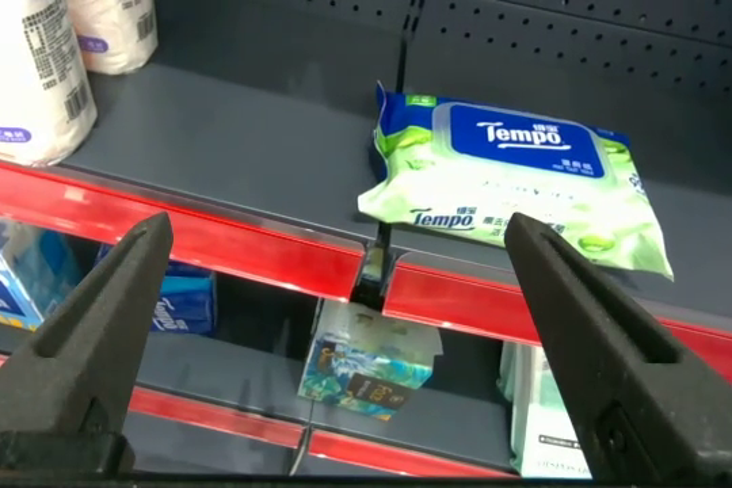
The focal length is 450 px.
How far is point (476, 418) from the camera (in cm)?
67.0
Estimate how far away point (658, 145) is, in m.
0.407
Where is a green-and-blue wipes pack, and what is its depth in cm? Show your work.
Position in the image: (507, 171)
Edges: (381, 154), (651, 206)
Span in the image = sqrt((651 - 381)**2 + (206 - 154)**2) = 275 px
True span ~ 17.1 cm
Depth = focal length * true span / span in the image = 450 * 17.1 / 275 = 28.0 cm
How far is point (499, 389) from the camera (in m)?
0.703
